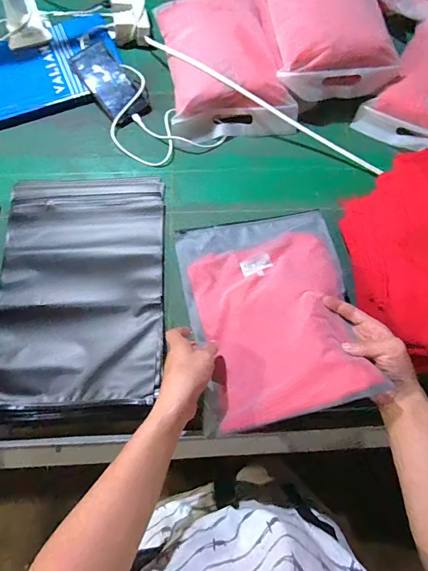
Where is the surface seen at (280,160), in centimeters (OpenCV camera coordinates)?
(12.8, -24.2, 69.7)

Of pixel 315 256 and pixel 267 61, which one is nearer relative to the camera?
pixel 315 256

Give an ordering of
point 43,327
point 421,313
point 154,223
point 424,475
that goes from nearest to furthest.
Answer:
point 424,475 → point 421,313 → point 43,327 → point 154,223

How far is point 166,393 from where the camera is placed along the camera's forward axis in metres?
0.433

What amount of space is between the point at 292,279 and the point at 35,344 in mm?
409

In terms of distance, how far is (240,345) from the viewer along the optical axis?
0.547 m

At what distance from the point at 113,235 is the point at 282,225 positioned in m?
0.295

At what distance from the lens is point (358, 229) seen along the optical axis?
0.605 metres

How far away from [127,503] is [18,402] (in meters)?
0.246

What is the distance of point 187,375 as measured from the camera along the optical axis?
0.436 meters

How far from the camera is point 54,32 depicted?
69.4cm

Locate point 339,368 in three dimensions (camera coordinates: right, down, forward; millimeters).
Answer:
(154, 100, 459)

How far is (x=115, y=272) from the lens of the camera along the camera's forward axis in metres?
0.615

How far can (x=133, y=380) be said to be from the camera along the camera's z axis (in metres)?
0.538

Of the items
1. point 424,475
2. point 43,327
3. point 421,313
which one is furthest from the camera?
point 43,327

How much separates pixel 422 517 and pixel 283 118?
2.044 feet

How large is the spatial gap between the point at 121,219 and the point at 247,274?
0.244m

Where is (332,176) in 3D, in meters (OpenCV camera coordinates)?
(0.218, -0.202, 0.674)

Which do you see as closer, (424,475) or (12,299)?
(424,475)

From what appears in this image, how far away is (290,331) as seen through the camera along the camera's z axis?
1.668 ft

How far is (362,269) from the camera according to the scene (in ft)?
1.963

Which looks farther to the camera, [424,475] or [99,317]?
[99,317]

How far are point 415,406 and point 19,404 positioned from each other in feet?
1.717
